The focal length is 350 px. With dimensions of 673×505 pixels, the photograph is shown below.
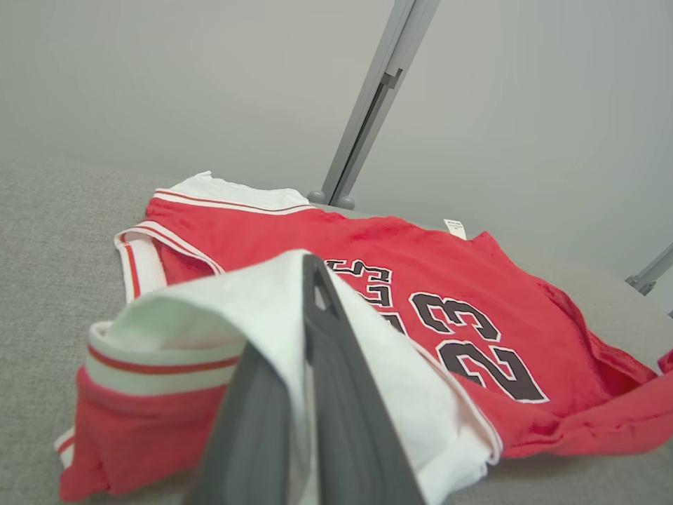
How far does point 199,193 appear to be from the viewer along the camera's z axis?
12.58 inches

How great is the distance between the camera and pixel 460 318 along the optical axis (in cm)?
29.9

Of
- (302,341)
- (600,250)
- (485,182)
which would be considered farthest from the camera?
(600,250)

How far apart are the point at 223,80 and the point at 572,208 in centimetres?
86.8

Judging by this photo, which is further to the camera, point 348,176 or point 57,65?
point 348,176

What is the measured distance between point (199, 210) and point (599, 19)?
76.4cm

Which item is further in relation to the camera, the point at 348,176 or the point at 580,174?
the point at 580,174

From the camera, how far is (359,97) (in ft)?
2.01

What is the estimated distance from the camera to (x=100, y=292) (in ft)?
0.64

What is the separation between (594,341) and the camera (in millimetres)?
335

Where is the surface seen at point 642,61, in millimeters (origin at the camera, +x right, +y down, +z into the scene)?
(597, -372, 676)

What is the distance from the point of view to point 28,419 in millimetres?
135

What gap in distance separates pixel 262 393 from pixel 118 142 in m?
0.66

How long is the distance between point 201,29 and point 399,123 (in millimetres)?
376

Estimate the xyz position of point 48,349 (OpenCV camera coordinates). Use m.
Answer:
(-0.144, 0.049, 0.159)

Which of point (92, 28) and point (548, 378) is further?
point (92, 28)

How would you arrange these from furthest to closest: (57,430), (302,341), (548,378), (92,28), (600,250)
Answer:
(600,250) → (92,28) → (548,378) → (57,430) → (302,341)

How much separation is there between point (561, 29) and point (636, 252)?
780 millimetres

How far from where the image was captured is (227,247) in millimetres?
269

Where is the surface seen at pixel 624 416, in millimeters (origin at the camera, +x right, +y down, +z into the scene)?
(182, 104, 227)

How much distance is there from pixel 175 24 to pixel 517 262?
587 millimetres

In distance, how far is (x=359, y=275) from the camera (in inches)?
11.58

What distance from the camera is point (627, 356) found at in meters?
0.32
